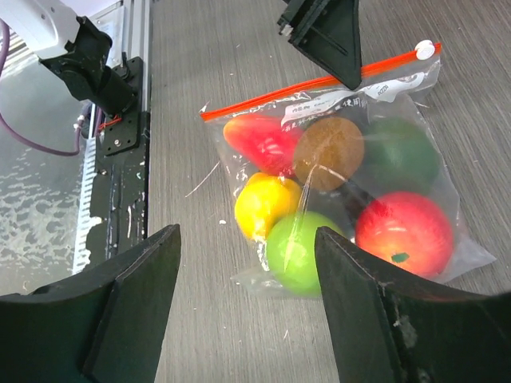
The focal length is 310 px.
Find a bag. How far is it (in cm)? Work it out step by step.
Pixel: (316, 153)
Opposite edges: (234, 215), (444, 162)
Size in the image = sqrt((444 - 234)^2 + (215 - 162)^2) = 217 px
True size ≈ 22.0 cm
Distance from the camera = focal length * true size / size in the image = 310 * 22.0 / 217 = 31.4 cm
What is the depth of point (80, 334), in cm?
6.4
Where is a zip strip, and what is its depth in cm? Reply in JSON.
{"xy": [377, 68], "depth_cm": 31.0}
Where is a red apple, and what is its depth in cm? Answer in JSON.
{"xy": [403, 229], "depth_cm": 25.3}
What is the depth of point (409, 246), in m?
0.250
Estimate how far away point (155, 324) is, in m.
0.112
